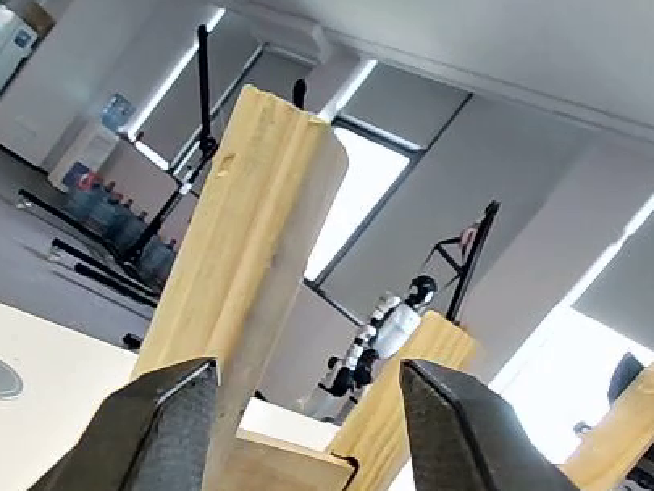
Question: What's the camera depth reading for the spot at pixel (60,351)? Use mm.
Answer: About 467 mm from the camera.

Question: How far off is the spot at pixel (147,427) from whoever took this picture? Use mm.
Answer: The camera is 65 mm from the spot at pixel (147,427).

Question: Depth reading at the spot at pixel (150,409)? Use mm.
Answer: About 68 mm.

Question: Estimate the camera's range to the spot at pixel (259,173). Use mm.
Answer: Depth: 131 mm.

Question: How far into the scene is the spot at pixel (225,215), counting from the camera? Use mm.
Answer: Depth: 131 mm.

Question: Calculate the distance from the spot at pixel (60,351) to the spot at pixel (225,215). Use mm.
Answer: Estimated: 425 mm.

Question: please estimate depth for the spot at pixel (491,451)
Use mm.
Answer: Maybe 61 mm.

